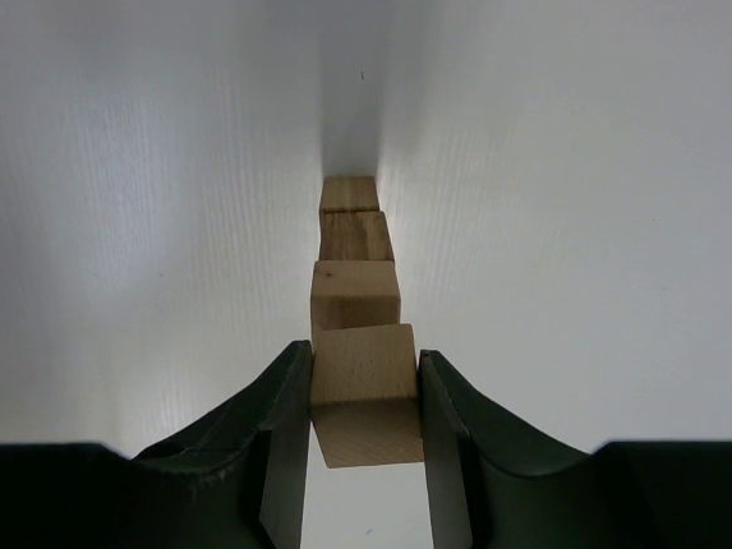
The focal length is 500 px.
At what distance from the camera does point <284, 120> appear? 28.1 centimeters.
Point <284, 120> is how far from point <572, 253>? 19.9 centimeters.
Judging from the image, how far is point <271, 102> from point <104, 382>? 23.0 centimeters.
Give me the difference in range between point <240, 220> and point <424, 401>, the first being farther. 18.0 centimeters.
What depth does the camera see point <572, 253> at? 32.5 centimeters.
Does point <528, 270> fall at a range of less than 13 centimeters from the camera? No.
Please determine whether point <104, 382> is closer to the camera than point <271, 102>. No.
